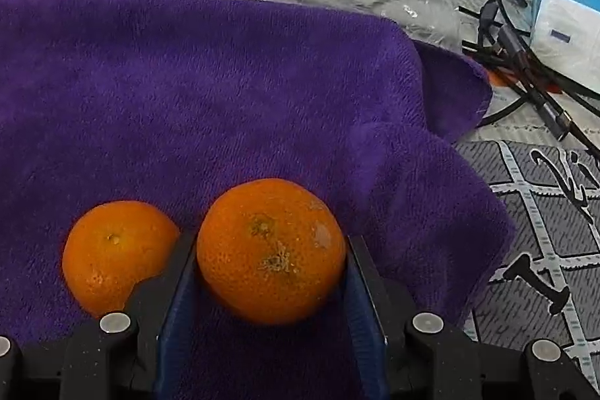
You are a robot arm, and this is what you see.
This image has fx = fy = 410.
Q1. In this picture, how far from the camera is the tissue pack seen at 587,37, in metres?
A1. About 0.208 metres.

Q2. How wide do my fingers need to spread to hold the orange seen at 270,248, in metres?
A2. It's about 0.039 metres across.

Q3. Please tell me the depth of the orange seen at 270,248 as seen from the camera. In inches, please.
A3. Its depth is about 3.8 inches.

